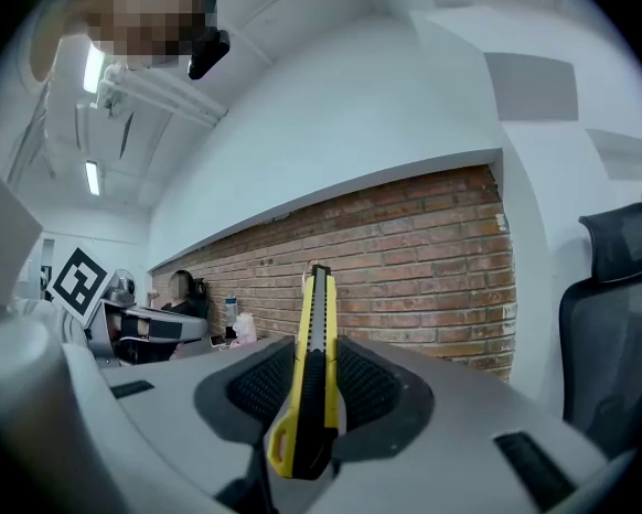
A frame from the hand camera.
Question: What's nearer the camera in this picture, the surface at 235,276 or the surface at 350,287?
Answer: the surface at 350,287

Question: Tell me: the surface at 415,346 or the surface at 292,153, which is nearer the camera?
Answer: the surface at 415,346

Question: Which lies at a shorter distance from the camera: the surface at 332,104 or the surface at 202,196?
Answer: the surface at 332,104

Question: Looking at this photo, what's the depth of the surface at 223,217?
Answer: 951 mm

Question: Estimate the distance that separates the surface at 292,153 and the surface at 202,196.
Answer: 986 mm

